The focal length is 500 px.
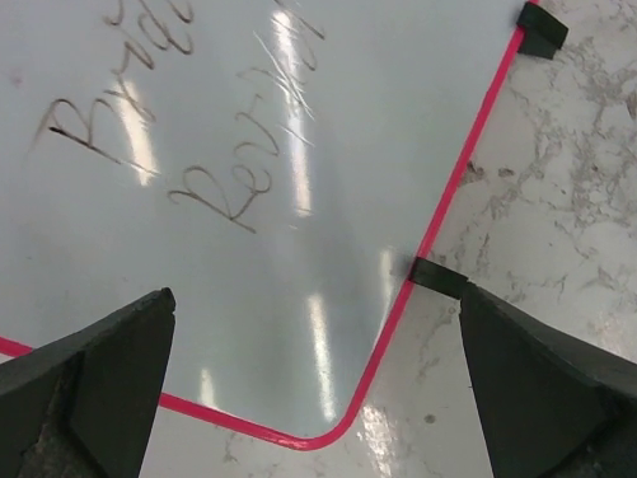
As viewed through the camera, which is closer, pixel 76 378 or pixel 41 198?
pixel 76 378

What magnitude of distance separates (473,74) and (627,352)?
6.65 inches

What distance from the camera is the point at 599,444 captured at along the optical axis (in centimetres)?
7.4

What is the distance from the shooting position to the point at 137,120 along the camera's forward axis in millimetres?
217

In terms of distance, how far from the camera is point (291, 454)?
287mm

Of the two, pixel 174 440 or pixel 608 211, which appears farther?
pixel 174 440

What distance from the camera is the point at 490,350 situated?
0.119 meters

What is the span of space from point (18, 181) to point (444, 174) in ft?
0.653

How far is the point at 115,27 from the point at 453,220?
201 millimetres

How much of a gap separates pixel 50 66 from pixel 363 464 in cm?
25.1

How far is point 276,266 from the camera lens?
0.240 meters

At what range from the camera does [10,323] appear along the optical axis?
0.208 meters

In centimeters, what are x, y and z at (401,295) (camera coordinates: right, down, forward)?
(4.3, 2.9, 25.9)

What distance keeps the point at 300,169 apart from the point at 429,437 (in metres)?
0.163

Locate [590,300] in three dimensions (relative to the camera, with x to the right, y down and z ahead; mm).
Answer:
(149, 34, 269)

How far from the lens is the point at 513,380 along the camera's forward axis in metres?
0.106

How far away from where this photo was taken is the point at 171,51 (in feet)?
0.717

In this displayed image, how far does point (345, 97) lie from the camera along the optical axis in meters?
0.243

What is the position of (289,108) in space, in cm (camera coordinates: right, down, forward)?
(-1.4, -6.2, 23.6)

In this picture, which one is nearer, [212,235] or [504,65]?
[212,235]

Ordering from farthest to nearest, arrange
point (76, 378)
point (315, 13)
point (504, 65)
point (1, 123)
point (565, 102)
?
point (565, 102) > point (504, 65) > point (315, 13) > point (1, 123) > point (76, 378)

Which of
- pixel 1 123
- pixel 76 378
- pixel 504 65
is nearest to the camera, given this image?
pixel 76 378

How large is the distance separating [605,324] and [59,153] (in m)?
0.282
